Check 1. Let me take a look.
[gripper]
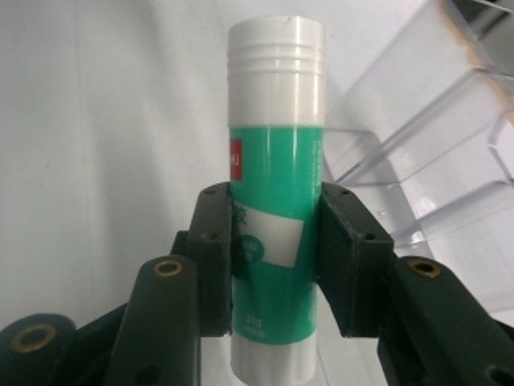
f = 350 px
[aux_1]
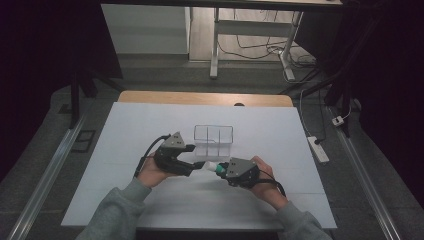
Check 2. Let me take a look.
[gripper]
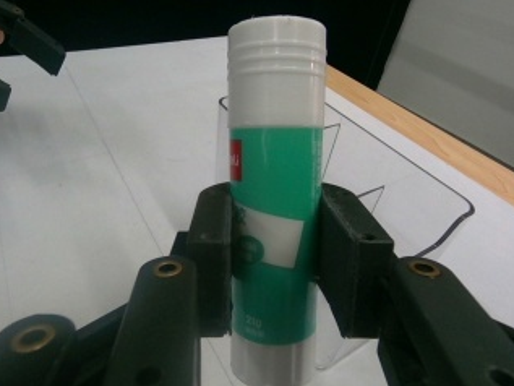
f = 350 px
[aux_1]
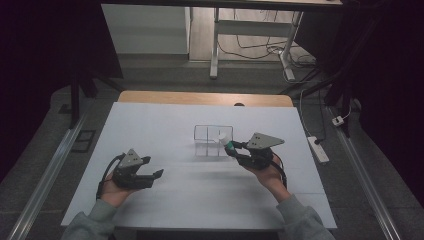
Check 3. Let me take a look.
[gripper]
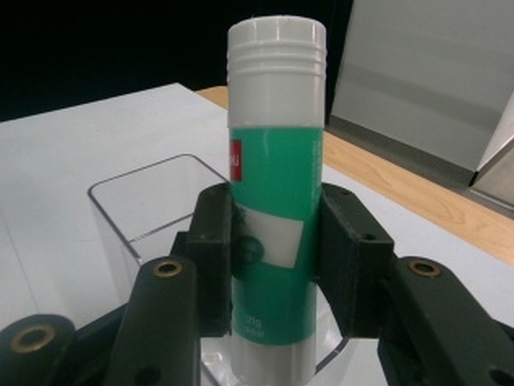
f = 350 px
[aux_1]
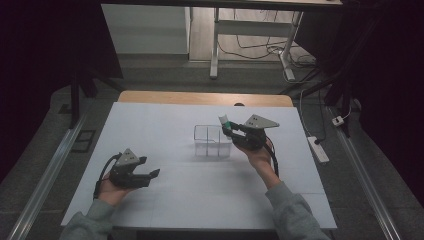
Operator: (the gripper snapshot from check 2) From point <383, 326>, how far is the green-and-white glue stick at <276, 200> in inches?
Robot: about 1.4 inches
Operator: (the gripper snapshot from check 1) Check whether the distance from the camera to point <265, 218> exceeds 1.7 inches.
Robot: yes
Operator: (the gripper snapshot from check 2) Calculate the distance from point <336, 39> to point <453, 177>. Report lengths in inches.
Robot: about 38.3 inches
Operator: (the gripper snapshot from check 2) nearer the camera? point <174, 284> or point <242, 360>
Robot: point <174, 284>
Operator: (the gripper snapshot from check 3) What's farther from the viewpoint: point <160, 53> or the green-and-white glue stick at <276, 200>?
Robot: point <160, 53>
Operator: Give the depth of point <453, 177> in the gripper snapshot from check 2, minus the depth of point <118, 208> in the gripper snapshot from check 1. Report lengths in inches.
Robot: 7.8 inches
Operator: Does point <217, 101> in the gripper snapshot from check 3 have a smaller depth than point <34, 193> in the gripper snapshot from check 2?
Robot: no
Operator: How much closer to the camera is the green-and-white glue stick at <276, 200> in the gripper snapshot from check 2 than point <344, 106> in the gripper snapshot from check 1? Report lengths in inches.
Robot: 6.8 inches
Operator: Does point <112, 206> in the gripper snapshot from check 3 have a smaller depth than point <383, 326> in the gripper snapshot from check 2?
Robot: no
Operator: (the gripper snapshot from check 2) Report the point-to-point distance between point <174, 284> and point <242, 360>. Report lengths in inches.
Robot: about 1.9 inches
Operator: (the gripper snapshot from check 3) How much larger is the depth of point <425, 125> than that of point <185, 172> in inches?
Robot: about 54.1 inches
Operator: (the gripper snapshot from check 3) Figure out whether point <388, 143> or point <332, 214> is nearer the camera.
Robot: point <332, 214>
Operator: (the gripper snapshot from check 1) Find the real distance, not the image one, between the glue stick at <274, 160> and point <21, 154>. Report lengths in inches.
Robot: about 4.8 inches
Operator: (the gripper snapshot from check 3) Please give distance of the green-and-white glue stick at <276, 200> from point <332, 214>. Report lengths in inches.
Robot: about 0.6 inches
